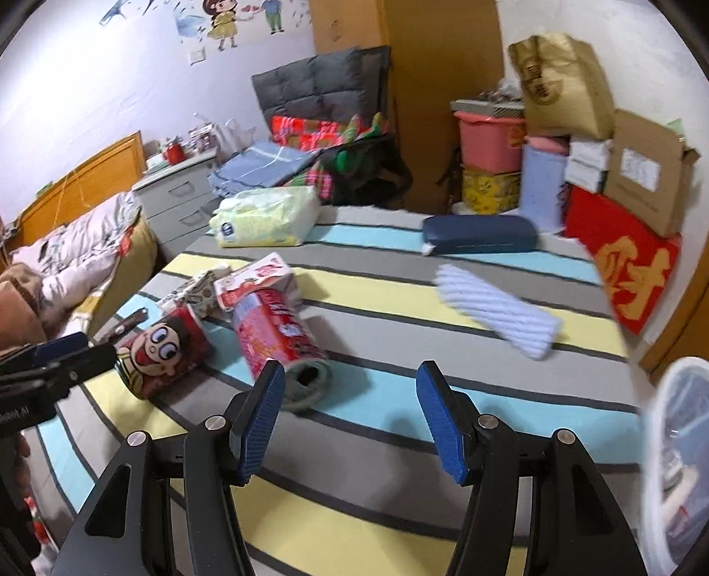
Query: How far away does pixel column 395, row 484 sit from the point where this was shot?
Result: 13.0cm
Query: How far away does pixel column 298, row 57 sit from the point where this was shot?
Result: 114.1cm
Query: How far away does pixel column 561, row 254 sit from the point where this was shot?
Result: 27.7cm
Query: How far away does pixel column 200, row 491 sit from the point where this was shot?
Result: 4.4cm
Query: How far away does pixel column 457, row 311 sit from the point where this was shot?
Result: 23.0cm
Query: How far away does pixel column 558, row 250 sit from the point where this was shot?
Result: 28.3cm
